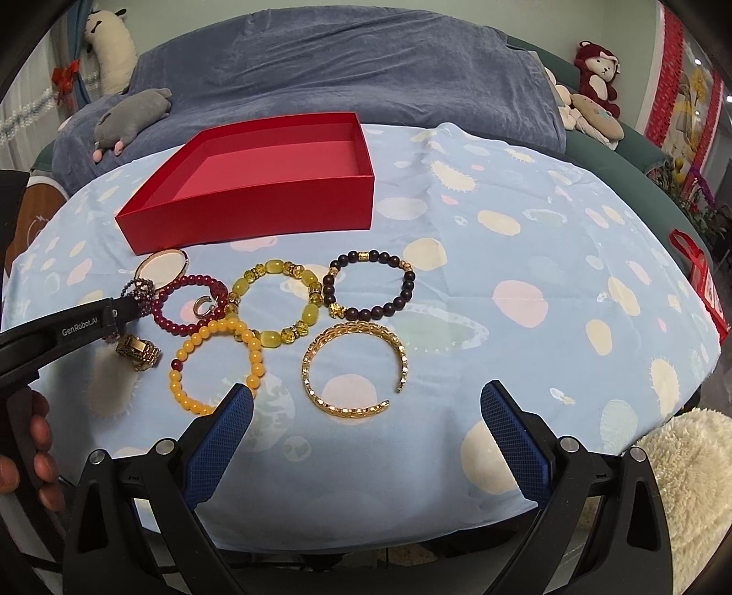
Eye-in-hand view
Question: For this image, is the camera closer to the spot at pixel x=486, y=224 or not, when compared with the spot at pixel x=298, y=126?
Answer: yes

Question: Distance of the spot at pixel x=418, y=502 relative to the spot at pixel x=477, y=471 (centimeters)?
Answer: ~3.4 cm

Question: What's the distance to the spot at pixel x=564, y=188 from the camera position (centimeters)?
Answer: ~34.1 cm

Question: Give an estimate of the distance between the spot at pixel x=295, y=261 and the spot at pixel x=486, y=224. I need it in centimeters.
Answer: ~17.9 cm

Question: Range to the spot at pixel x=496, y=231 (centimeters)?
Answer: ~24.2 cm

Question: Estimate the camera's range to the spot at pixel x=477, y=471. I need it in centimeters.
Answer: ~11.9 cm

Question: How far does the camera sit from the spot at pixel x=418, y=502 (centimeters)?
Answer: ~11.0 cm

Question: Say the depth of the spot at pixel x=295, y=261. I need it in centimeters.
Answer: ~20.5 cm

